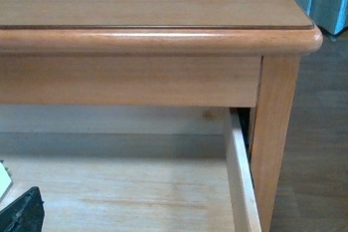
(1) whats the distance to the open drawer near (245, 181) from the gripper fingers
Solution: 29.3 centimetres away.
